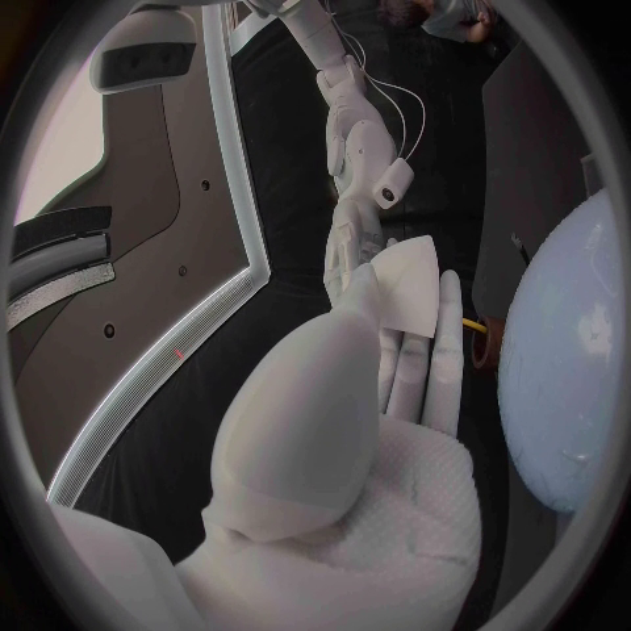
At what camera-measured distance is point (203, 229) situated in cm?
107.3

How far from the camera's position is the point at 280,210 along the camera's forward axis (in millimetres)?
1306

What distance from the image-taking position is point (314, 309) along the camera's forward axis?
1.129 m

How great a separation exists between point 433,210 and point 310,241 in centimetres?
84.1

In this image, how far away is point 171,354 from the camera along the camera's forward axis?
0.955 m

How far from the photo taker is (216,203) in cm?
111.7

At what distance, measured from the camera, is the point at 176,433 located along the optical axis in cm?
68.0

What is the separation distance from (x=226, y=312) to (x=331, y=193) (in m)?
1.040

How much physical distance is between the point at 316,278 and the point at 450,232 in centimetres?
98.5

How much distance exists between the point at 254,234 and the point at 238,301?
1.586 feet

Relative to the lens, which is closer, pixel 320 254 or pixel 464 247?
pixel 464 247

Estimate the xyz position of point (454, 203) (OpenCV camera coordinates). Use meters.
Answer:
(0.676, -0.452, 0.665)

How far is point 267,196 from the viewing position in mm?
1300

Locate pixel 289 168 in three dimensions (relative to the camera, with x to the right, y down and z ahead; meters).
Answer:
(-0.201, -0.842, 1.096)

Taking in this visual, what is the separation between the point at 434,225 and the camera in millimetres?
776

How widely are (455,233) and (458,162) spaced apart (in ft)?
0.953

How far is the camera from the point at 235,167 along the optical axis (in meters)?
1.167

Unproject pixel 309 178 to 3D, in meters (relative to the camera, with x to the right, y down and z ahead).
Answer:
(-0.057, -0.747, 1.064)

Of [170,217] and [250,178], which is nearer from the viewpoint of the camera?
[170,217]

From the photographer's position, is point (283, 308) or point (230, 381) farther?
point (283, 308)

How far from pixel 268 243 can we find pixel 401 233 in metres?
1.123
